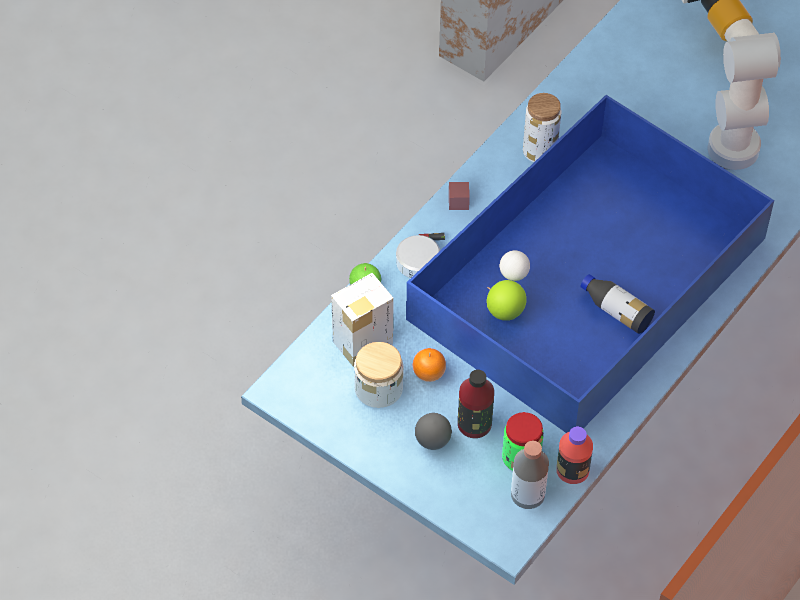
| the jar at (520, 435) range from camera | 3.8 metres |
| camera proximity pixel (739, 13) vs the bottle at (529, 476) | the bottle at (529, 476) |
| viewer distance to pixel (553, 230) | 4.2 metres |
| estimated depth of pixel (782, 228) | 4.2 metres |
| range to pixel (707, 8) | 4.4 metres |
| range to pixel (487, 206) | 4.1 metres |
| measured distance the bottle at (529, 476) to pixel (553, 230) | 0.6 metres |
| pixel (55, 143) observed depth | 5.2 metres |
